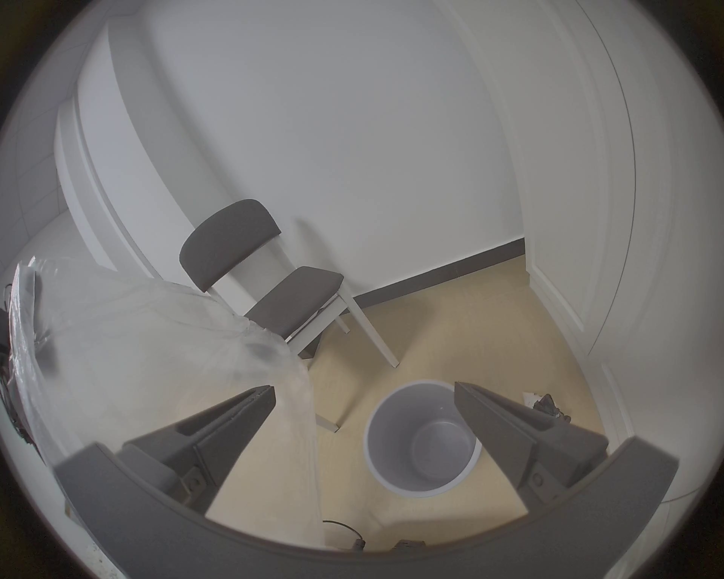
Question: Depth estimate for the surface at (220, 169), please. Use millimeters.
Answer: 703 mm.

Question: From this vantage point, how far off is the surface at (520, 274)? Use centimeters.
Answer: 69.6 cm.

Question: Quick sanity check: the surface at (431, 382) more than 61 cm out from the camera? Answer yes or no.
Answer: No.

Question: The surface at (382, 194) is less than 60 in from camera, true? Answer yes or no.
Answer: Yes.

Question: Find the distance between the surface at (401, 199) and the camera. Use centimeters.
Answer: 72.6 cm.

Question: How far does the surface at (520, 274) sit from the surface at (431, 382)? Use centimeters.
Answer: 68.5 cm.

